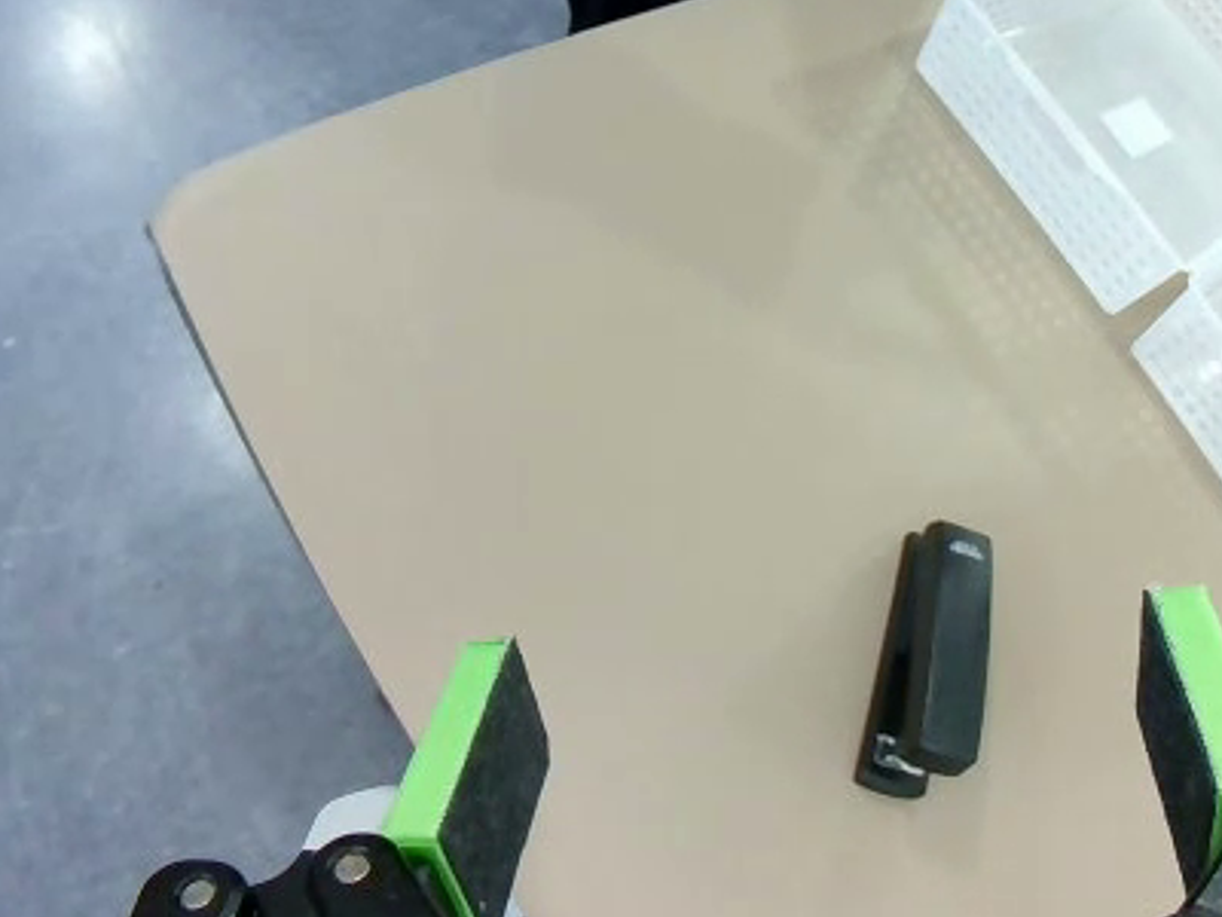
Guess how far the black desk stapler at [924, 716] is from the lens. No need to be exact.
42 cm
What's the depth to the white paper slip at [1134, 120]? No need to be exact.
70 cm
